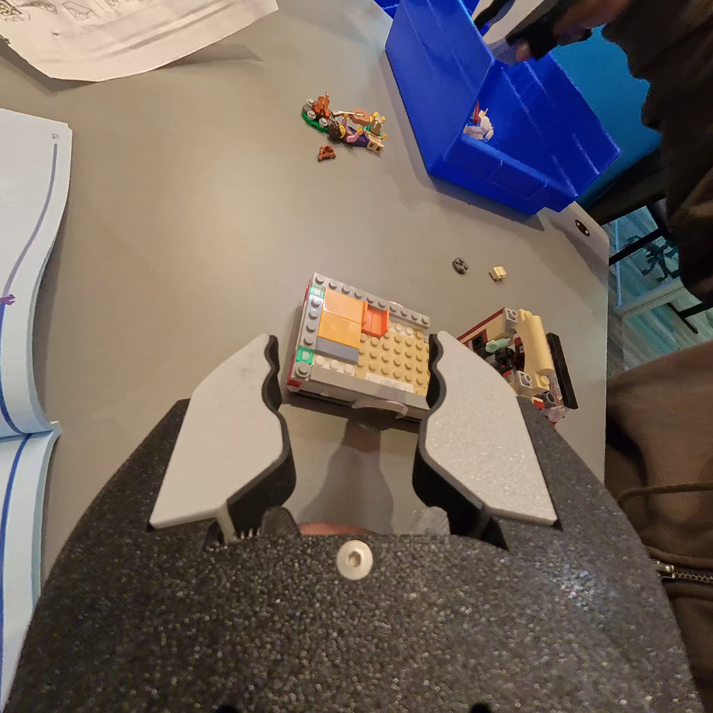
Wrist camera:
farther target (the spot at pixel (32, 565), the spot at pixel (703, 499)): the spot at pixel (703, 499)
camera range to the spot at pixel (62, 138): 16.1 cm
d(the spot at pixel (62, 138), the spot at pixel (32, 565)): 20.2 cm
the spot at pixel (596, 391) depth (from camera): 30.3 cm
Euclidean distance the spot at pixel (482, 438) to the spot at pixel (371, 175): 28.1 cm
